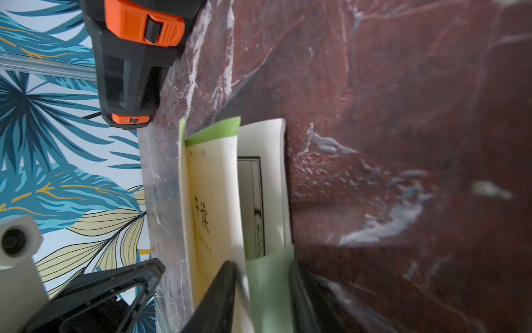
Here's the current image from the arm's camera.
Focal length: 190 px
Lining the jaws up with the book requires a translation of 1.4 cm to the left and 2.3 cm up.
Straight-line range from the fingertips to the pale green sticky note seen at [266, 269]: 0.7 cm.
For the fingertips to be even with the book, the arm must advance 1.0 cm.
